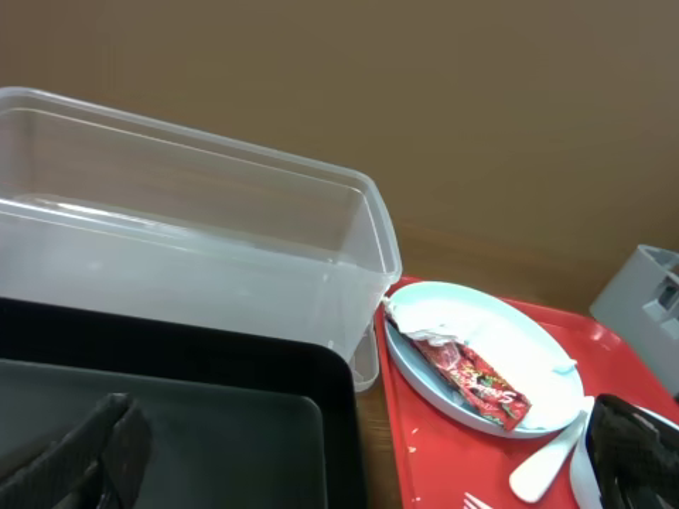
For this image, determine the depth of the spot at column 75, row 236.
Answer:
26.0cm.
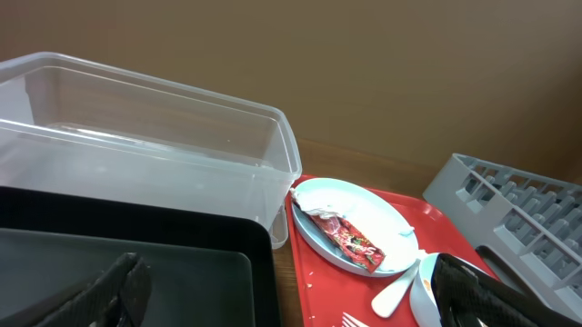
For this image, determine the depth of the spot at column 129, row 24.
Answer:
49.9cm.
